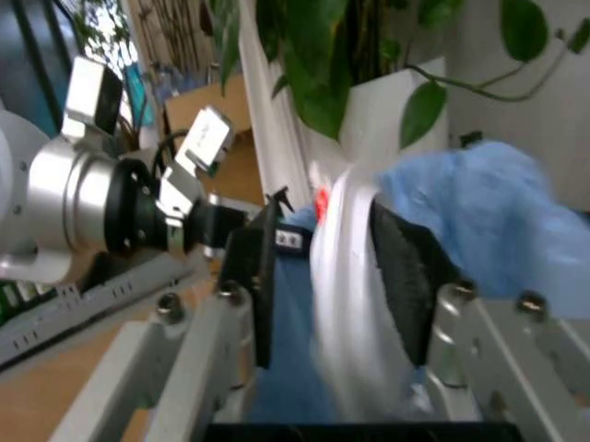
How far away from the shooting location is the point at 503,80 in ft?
2.727

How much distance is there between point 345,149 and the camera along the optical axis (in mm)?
677

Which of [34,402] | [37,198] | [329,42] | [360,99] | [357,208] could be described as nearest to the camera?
[357,208]

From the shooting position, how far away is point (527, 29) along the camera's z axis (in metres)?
0.437

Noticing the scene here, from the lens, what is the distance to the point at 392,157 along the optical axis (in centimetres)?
63.2

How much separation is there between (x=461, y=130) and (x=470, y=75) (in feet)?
0.426

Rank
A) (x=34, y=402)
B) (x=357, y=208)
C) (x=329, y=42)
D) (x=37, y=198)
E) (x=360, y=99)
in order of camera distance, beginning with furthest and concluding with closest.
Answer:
(x=34, y=402) → (x=360, y=99) → (x=329, y=42) → (x=37, y=198) → (x=357, y=208)

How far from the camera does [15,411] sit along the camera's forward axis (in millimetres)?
905

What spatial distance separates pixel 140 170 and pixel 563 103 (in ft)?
3.083

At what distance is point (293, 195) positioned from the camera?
109.3cm

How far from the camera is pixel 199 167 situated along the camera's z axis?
0.853ft

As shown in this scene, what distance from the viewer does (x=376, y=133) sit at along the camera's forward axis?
639mm

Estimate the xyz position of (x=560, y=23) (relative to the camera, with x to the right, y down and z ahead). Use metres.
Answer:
(0.626, -0.352, 0.690)

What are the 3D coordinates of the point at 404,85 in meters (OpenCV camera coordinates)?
(0.231, -0.216, 0.615)

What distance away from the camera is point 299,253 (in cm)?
27.4

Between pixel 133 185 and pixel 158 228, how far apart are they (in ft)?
0.112

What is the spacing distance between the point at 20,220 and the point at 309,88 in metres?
0.479

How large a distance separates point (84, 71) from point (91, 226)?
9.5 cm

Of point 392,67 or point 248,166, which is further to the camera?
point 248,166

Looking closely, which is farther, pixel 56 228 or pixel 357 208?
pixel 56 228

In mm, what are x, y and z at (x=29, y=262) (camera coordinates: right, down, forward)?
(-236, 26, 261)

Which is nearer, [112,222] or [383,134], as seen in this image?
[112,222]

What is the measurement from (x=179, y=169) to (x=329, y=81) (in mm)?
374
